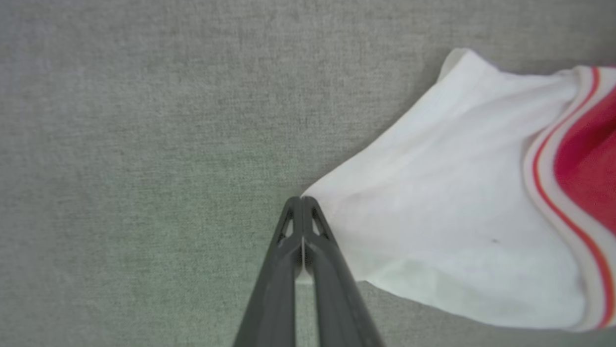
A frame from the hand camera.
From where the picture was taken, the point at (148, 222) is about 11.2 centimeters away.
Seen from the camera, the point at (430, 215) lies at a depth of 11.2 centimeters.
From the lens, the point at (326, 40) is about 10.3 centimeters away.
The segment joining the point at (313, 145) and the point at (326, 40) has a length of 4.6 centimeters.
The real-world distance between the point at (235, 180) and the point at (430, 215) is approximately 9.0 centimeters.
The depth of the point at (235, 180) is 10.9 centimeters.
